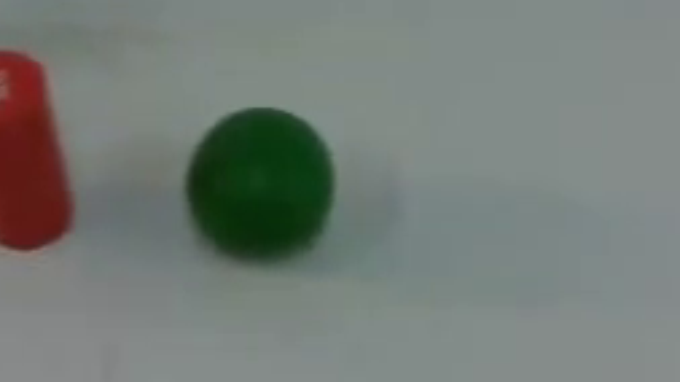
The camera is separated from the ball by 46.1 cm.
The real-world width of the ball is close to 4.2 cm.
